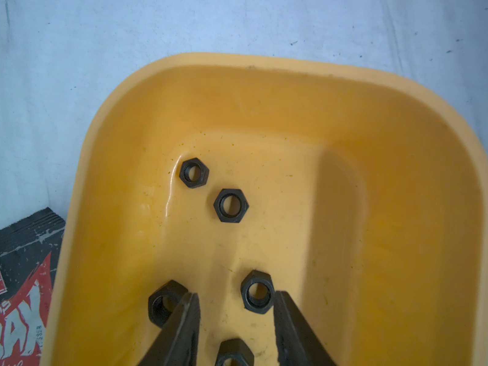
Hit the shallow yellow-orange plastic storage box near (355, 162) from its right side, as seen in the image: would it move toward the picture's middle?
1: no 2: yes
2
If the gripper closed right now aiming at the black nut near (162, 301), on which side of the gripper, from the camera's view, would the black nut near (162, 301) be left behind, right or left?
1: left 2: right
1
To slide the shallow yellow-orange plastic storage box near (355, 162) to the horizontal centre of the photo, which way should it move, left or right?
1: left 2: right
1
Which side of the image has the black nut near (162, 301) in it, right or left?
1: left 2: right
1
